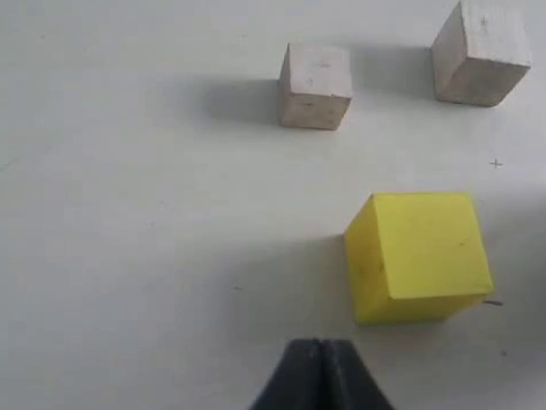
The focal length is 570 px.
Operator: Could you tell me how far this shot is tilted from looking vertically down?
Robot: approx. 26°
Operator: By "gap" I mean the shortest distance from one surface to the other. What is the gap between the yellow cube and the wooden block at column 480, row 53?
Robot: approx. 4.3 inches
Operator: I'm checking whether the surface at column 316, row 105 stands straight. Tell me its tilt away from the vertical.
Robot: approx. 0°
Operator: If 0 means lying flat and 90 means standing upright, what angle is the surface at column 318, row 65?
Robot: approx. 1°
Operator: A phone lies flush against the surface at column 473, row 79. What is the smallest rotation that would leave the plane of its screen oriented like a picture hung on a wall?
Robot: approx. 1°
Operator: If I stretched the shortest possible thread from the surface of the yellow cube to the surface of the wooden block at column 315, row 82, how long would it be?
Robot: approx. 3.0 inches
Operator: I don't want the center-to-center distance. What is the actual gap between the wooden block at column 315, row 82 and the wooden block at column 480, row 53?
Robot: approx. 3.0 inches
